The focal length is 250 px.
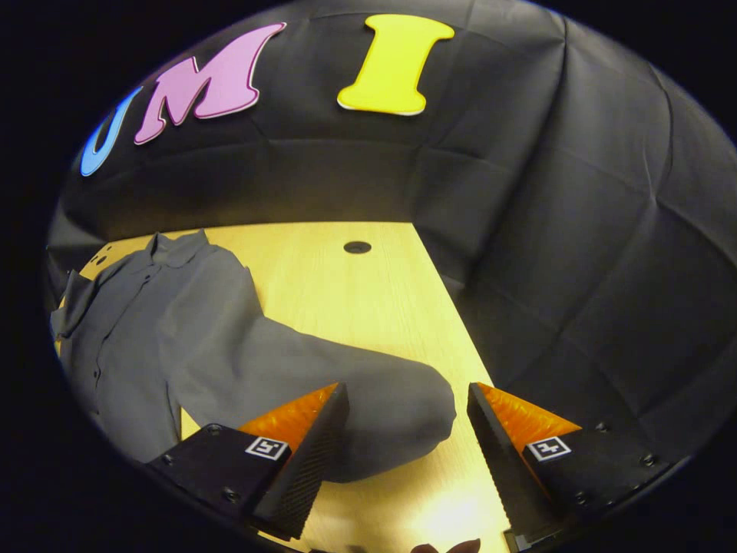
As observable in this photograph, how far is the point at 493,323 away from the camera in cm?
51.0

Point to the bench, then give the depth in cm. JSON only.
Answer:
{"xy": [374, 308], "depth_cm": 31.9}

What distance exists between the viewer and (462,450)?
0.495 feet

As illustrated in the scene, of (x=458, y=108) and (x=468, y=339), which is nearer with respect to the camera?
(x=468, y=339)

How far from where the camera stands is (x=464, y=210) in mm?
510

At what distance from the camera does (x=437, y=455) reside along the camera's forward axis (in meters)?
0.150

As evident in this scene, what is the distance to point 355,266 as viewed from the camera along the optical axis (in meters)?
0.410

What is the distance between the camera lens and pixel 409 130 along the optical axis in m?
0.395

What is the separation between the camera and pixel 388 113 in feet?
1.196

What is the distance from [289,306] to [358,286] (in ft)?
0.345

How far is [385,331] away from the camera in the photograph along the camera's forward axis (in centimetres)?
28.4

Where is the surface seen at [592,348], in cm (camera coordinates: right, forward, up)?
(41.4, 30.0, -15.4)

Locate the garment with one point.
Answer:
(166,338)

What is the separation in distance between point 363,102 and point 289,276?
37.3 centimetres

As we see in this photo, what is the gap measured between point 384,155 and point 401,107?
12.0cm

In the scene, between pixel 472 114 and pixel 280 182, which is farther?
pixel 280 182

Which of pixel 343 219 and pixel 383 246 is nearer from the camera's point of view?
pixel 383 246

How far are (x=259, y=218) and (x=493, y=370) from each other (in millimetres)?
716

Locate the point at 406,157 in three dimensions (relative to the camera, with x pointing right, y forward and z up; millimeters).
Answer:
(68, 442, 275)
